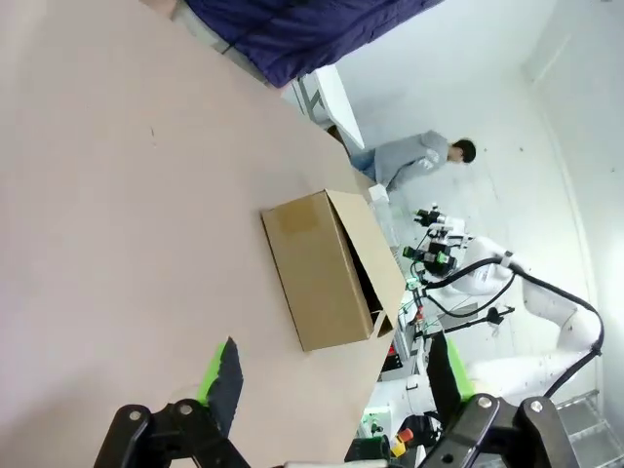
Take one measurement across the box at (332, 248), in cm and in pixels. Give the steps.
True span ≈ 17.6 cm
Edges: (315, 193), (361, 339)
Apparent span = √((361 - 315)² + (339 - 193)²) = 153 px
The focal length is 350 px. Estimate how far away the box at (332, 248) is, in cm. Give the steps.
Depth = focal length × true span / apparent span = 350 × 17.6 / 153 = 40.3 cm
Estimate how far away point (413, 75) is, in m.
2.74
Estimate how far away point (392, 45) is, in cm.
223.1
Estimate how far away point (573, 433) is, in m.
2.43
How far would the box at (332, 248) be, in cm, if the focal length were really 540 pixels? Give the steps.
Depth = focal length × true span / apparent span = 540 × 17.6 / 153 = 62.1 cm
